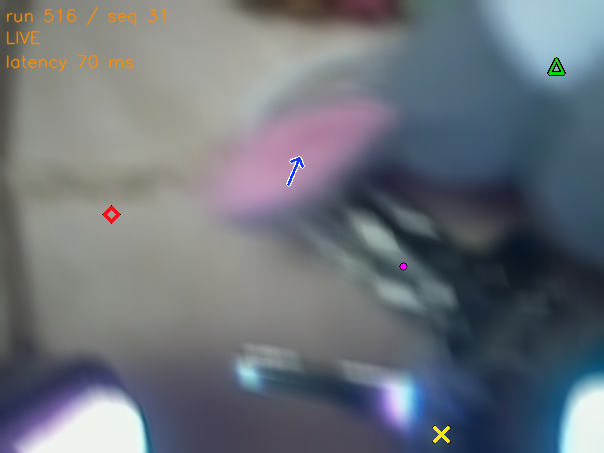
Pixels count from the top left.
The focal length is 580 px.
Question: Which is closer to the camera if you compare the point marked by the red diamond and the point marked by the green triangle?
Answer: the point marked by the green triangle

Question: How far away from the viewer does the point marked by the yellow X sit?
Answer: around 10.3 centimetres

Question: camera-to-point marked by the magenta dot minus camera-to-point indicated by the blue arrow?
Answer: around 3.5 centimetres

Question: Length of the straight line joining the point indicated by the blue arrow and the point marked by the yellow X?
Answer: around 6.1 centimetres

